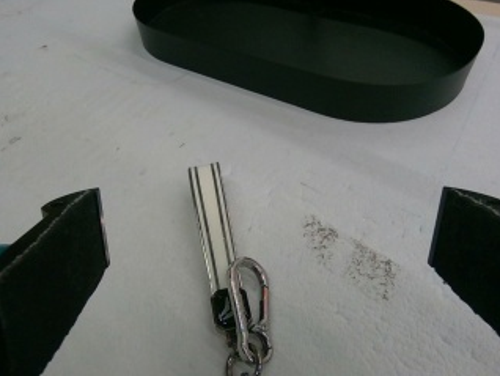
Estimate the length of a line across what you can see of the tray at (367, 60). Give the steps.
True span ≈ 24.0 cm
Edges: (162, 60), (472, 60)
Span in pixels = 472 - 162 = 310 px
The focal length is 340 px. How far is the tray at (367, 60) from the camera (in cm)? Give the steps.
Depth = focal length × true span / span in pixels = 340 × 24.0 / 310 = 26.3 cm
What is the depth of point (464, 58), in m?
0.253
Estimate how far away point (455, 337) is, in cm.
13.9
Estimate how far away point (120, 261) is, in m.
0.174
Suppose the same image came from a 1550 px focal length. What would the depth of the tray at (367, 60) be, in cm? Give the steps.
Depth = focal length × true span / span in pixels = 1550 × 24.0 / 310 = 120.0 cm
